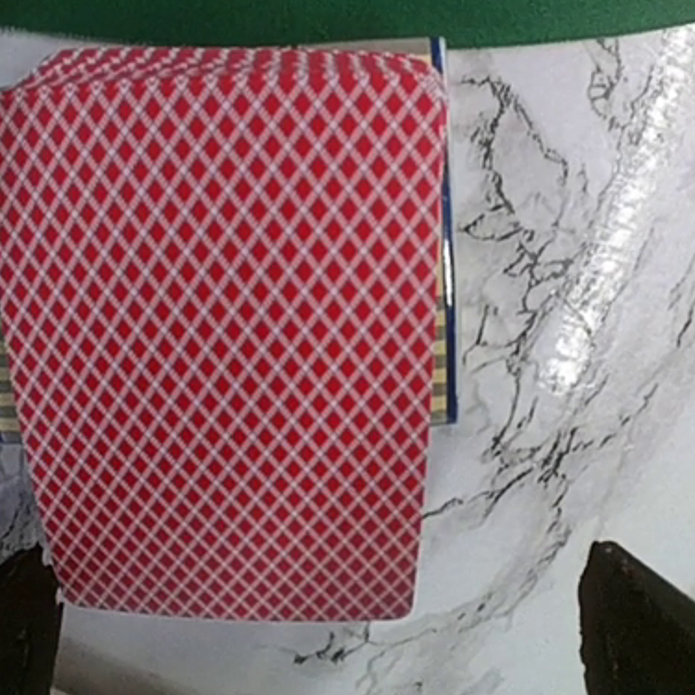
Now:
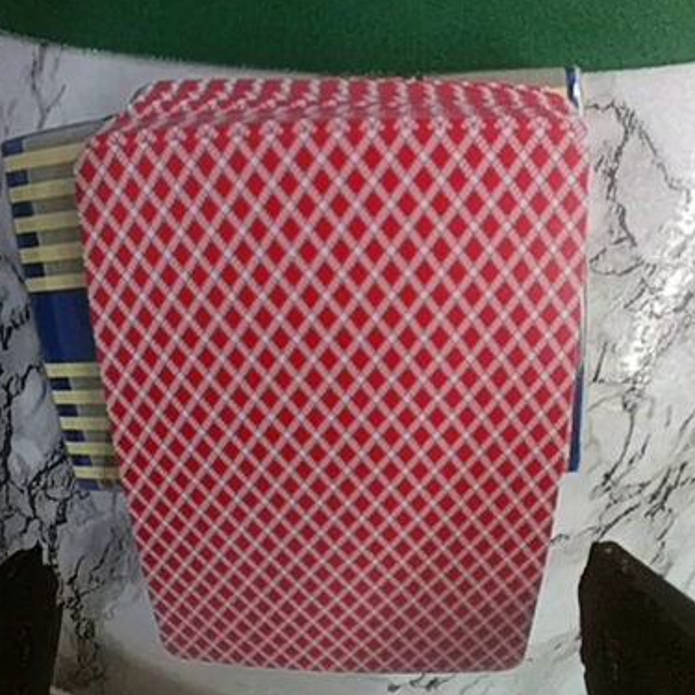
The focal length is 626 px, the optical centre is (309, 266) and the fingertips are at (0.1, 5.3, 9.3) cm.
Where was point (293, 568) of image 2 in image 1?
[192, 519]
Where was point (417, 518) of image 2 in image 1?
[306, 467]
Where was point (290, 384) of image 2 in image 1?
[183, 335]
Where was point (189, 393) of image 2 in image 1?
[93, 344]
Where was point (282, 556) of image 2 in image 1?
[181, 507]
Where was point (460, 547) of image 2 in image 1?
[349, 498]
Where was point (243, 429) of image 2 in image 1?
[142, 379]
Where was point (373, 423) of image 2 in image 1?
[260, 373]
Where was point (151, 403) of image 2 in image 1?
[58, 354]
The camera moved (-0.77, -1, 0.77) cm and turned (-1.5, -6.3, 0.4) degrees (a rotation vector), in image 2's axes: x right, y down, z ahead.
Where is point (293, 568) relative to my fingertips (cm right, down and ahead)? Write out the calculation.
Same point in image 1: (192, 519)
Lens distortion: too large to triangulate
Depth by eye ≈ 8.6 cm
Right of the camera ≈ -0.2 cm
Down from the camera ≈ 4.5 cm
Offset = (right, down, depth) - fingertips = (-0.2, 4.5, 8.6) - (0.1, 5.3, 9.3) = (-0.3, -0.8, -0.7) cm
Between the fingers? maybe
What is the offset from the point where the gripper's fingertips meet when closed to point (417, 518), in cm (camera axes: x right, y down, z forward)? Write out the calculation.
Same point in image 1: (306, 467)
Lens distortion: too large to triangulate
Depth by eye ≈ 8.1 cm
Right of the camera ≈ 1.5 cm
Down from the camera ≈ 3.5 cm
Offset = (right, down, depth) - fingertips = (1.5, 3.5, 8.1) - (0.1, 5.3, 9.3) = (1.4, -1.8, -1.2) cm
Between the fingers? no
